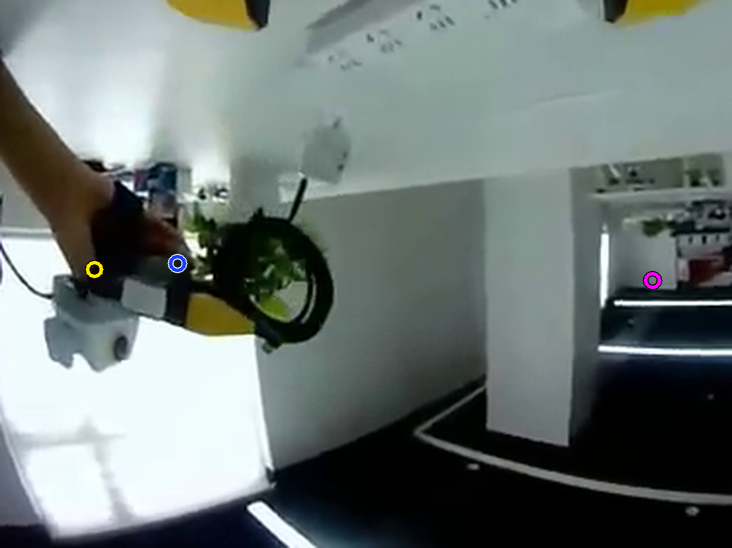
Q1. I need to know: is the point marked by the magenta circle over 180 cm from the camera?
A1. Yes

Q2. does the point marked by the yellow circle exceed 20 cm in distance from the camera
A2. Yes

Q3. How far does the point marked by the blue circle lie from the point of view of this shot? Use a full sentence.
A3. The point marked by the blue circle appears at a camera distance of 29.2 cm.

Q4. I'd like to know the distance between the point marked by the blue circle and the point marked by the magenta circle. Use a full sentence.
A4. The real-world distance between the point marked by the blue circle and the point marked by the magenta circle is approximately 526.3 cm.

